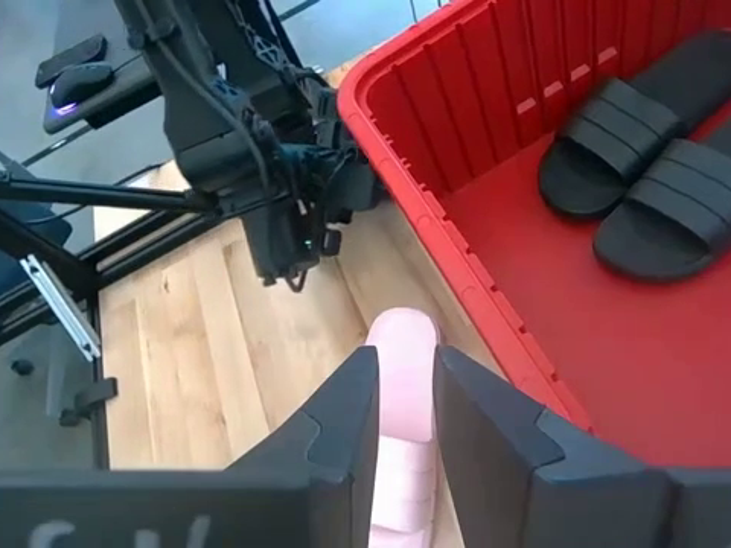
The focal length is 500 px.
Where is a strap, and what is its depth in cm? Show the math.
Pixel: (623, 127)
Endpoints: (590, 100), (654, 156)
Apparent span = √((654 - 590)² + (156 - 100)²) = 85 px
Real span ≈ 8.4 cm
Distance from the camera = focal length · real span / apparent span = 500 · 8.4 / 85 = 49.4 cm
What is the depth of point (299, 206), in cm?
46.1
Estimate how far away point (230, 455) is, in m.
0.517
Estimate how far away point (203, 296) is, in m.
0.641
